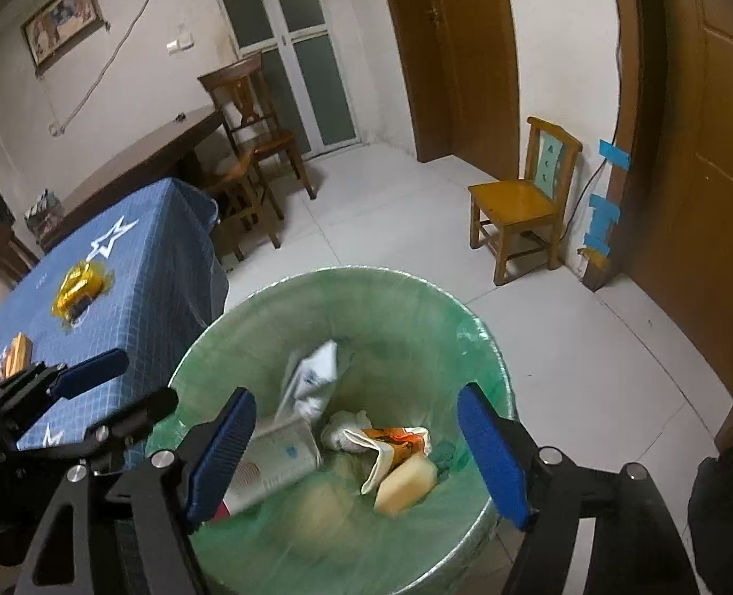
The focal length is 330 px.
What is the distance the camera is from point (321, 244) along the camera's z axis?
4.934ft

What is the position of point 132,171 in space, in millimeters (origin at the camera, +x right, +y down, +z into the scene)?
(-796, -445, 849)

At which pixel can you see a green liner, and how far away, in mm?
(408, 299), 239 mm

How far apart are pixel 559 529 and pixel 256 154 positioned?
1.848 meters

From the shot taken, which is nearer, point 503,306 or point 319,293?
point 319,293

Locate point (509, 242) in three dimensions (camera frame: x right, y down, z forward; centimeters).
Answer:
(46.6, -18.2, 98.5)

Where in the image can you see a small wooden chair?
(525, 203)

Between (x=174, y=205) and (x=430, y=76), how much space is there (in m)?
1.673

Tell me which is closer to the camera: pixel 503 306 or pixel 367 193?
pixel 503 306

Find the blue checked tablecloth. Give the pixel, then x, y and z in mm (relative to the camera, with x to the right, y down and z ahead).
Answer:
[140, 277], at (-276, -28, 332)

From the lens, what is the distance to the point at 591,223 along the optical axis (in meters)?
0.883

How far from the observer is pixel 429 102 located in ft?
5.455

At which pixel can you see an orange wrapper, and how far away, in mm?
(398, 437), 265 mm

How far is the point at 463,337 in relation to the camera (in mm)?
205

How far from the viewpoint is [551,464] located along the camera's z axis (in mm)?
65

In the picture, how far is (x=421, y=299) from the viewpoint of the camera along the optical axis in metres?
0.231

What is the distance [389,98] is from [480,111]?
0.713 meters

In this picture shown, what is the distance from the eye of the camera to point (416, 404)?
0.892 feet

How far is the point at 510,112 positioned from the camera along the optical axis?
1229 mm

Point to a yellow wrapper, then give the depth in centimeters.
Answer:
[79,288], 30.5 centimeters

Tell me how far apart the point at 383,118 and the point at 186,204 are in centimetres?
199.0

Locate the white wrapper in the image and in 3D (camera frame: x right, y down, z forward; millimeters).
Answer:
(301,384), at (-55, 73, 267)

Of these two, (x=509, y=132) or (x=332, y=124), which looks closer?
(x=509, y=132)
